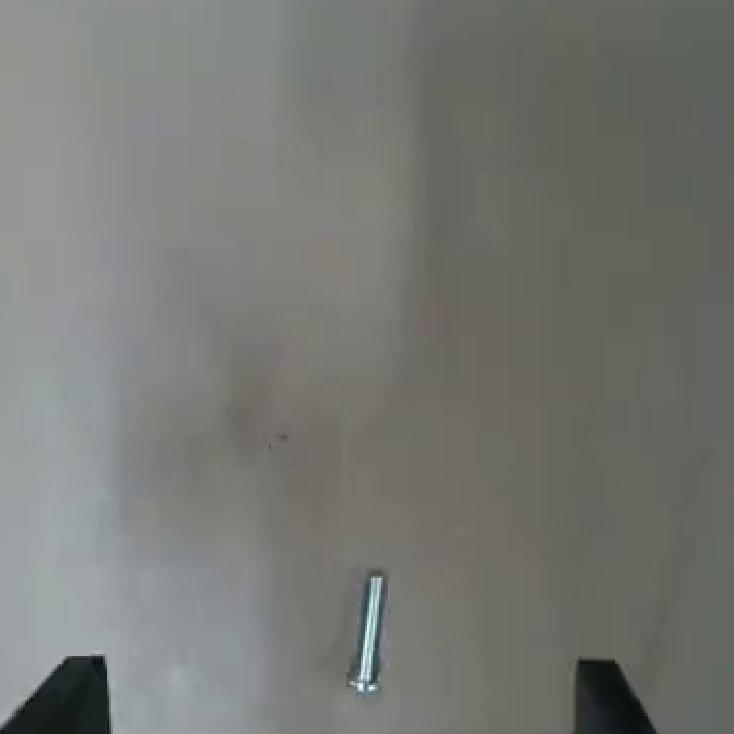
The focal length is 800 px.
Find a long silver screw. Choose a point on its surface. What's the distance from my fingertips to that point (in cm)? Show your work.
Where the fingertips would meet: pixel (346, 671), depth ≈ 15.6 cm
Long silver screw: pixel (365, 677), depth ≈ 22.6 cm
Ahead = object depth - fingertip depth = 22.6 - 15.6 = 7.0 cm
Right of the fingertips ≈ 0.2 cm
Down from the fingertips ≈ 2.4 cm
Total distance = sqrt(ahead^2 + right^2 + down^2) = sqrt(7.0^2 + 0.2^2 + 2.4^2) = 7.4 cm
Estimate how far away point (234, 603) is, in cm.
22.4
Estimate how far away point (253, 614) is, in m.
0.225
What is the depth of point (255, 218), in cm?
20.6
